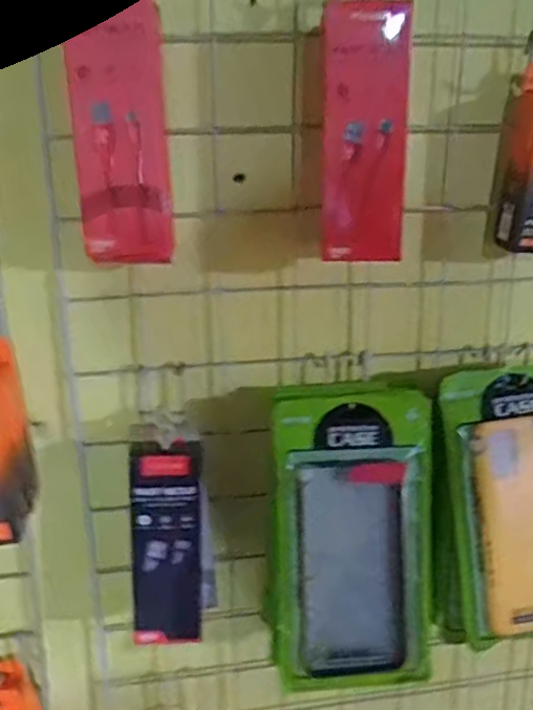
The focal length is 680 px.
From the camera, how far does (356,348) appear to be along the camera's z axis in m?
0.545

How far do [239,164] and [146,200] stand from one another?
0.111 meters

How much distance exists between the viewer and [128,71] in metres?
0.379

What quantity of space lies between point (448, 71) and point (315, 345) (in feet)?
0.721

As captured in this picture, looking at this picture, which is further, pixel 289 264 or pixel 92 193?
pixel 289 264

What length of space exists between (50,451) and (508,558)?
0.357 meters

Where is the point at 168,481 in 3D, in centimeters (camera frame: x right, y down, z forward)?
(-6.9, 8.9, 47.7)

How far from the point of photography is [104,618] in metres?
0.583

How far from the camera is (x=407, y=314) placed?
0.539m

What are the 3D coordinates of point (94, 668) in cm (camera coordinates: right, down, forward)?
(-15.0, 27.3, 59.9)

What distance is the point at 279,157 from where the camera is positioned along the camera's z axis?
48.2 cm

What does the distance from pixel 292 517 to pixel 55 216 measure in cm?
26.9

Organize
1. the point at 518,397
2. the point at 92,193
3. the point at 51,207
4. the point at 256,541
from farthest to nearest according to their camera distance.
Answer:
the point at 256,541 > the point at 518,397 > the point at 51,207 > the point at 92,193

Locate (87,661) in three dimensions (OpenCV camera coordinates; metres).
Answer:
(-0.155, 0.266, 0.596)

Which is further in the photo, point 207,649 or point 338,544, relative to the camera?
point 207,649

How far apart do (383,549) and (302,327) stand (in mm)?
175

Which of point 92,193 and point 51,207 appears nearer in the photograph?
point 92,193

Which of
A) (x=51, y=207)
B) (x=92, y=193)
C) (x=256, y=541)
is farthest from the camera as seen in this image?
(x=256, y=541)

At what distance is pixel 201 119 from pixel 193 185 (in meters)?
0.046

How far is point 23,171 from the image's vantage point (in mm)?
458

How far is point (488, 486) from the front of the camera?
516 mm

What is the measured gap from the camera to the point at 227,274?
50.8 cm

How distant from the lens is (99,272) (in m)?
0.488
